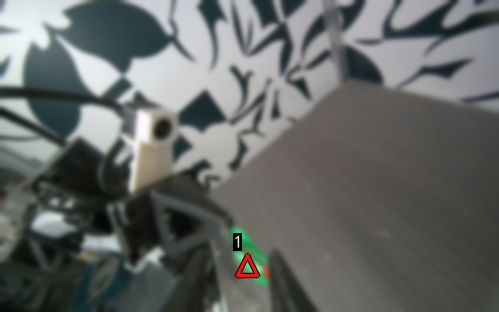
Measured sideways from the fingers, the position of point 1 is 0.9 centimetres right.
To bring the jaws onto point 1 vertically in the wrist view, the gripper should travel 5.0 centimetres down.
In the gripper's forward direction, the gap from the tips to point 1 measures 2.8 centimetres.
